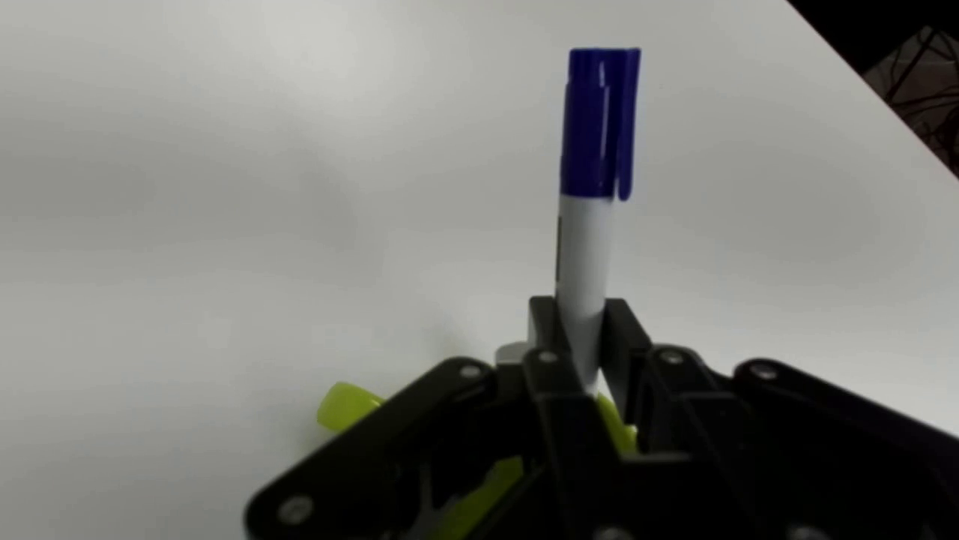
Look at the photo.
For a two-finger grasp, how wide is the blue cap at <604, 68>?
18 mm
